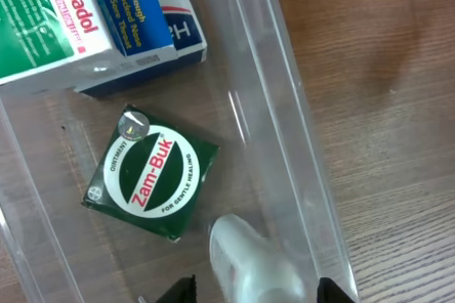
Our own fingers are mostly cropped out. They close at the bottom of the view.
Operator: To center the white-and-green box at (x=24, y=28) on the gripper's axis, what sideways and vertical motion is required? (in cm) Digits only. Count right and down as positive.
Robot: [-8.5, -6.8]
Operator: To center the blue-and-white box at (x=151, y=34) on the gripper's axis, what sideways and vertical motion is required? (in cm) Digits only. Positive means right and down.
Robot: [-5.0, -6.4]
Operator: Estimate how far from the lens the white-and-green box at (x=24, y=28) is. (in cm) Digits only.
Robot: 12.0
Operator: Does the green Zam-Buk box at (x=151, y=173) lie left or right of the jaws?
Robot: left
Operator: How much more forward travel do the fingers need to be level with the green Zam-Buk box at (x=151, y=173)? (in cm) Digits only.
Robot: 11.0
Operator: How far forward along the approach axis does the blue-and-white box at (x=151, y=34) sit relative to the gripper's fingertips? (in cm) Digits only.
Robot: 9.8
